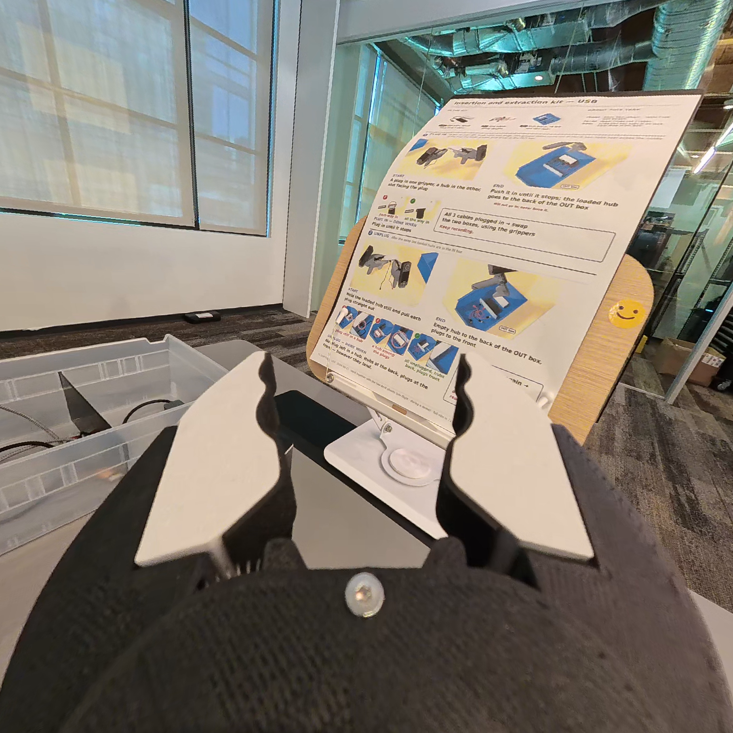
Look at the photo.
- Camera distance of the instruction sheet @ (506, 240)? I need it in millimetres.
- roughly 332 millimetres
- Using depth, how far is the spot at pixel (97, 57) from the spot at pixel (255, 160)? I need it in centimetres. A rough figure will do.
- roughly 118 centimetres
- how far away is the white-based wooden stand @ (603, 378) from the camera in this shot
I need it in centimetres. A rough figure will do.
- roughly 28 centimetres
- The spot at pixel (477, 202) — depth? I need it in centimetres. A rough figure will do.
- roughly 36 centimetres
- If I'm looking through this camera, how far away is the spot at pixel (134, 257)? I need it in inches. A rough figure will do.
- roughly 97 inches
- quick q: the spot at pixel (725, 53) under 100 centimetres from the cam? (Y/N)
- N
